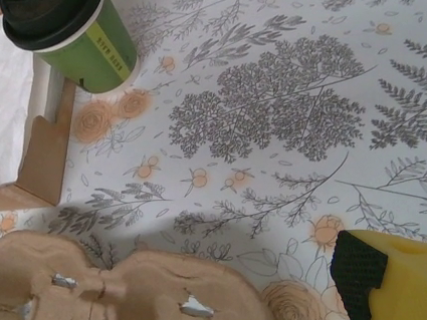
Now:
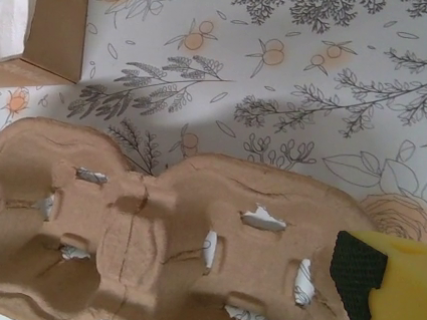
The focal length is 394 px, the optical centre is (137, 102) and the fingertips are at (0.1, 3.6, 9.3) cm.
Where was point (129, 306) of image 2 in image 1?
out of view
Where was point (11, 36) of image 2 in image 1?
[8, 168]
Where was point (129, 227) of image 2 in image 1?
[88, 313]
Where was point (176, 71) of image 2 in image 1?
[131, 194]
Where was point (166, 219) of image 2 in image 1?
[117, 304]
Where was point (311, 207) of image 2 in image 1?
[220, 287]
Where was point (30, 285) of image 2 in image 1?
out of view
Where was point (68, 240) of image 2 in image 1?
out of view
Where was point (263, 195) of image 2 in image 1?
[185, 278]
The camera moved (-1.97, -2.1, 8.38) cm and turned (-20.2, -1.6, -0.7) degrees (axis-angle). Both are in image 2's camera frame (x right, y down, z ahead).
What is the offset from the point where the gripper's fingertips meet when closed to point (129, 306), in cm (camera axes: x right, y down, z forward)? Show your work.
Same point in image 1: out of view, so can't triangulate
Depth by eye ~ 18.8 cm
Right of the camera ~ -0.4 cm
Down from the camera ~ 9.9 cm
From the fingertips = (right, down, depth) - fingertips = (-0.4, 9.9, 18.8) - (0.1, 3.6, 9.3) = (-0.5, 6.3, 9.5) cm
Between the fingers? no
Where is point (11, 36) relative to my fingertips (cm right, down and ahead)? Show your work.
Same point in image 1: (8, 168)
Lens distortion: small, but the point shifts too little to triangulate reliably
Depth by eye ~ 22.8 cm
Right of the camera = (x - centre x) * depth / focal length = (11 - 137) * 22.8 / 394 = -7.3 cm
Down from the camera = (y - centre y) * depth / focal length = (36 - 102) * 22.8 / 394 = -3.8 cm
From the fingertips = (right, down, depth) - fingertips = (-7.3, -3.8, 22.8) - (0.1, 3.6, 9.3) = (-7.4, -7.4, 13.5) cm
Between the fingers? no
